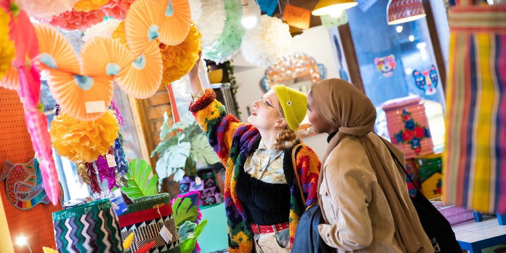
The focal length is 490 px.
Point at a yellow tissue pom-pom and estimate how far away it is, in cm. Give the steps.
Position in the image: (83, 136)
Opposite edges: (51, 141), (117, 132)
Apparent size = sqrt((117 - 51)^2 + (141 - 132)^2) = 67 px
Real size: about 24.2 cm
Depth = focal length * real size / apparent size = 490 * 24.2 / 67 = 177.0 cm
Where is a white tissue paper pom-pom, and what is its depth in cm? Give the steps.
Position in the image: (266, 42)
Opposite edges: (246, 60), (287, 24)
Apparent size = sqrt((287 - 246)^2 + (60 - 24)^2) = 55 px
Real size: about 36.4 cm
Depth = focal length * real size / apparent size = 490 * 36.4 / 55 = 324.3 cm
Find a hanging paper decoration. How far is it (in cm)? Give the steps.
Position in the image: (33, 97)
Opposite edges: (15, 6), (53, 203)
Apparent size = sqrt((53 - 15)^2 + (203 - 6)^2) = 201 px
Real size: about 59.6 cm
Depth = focal length * real size / apparent size = 490 * 59.6 / 201 = 145.3 cm
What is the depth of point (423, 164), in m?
4.370
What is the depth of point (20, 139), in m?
1.977
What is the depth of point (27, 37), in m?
1.407
